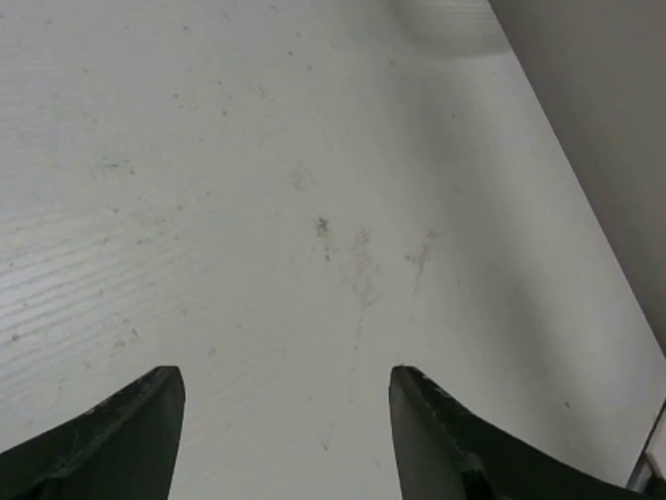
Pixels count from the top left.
(1) Depth comparison between point <33, 252> and point <650, 21>: which is farther?
Solution: Point <650, 21>
(2) How far into the scene is point <139, 237>, counting from the camera?
Solution: 25.4 cm
(3) Which one is closer to the lens, point <366, 252> or point <191, 118>, in this image?
Solution: Point <191, 118>
(4) between point <618, 181> and point <397, 4> which is further from camera
Solution: Point <618, 181>
(5) How far do you reckon point <397, 4> is from point <366, 252>?
Solution: 23.4 cm
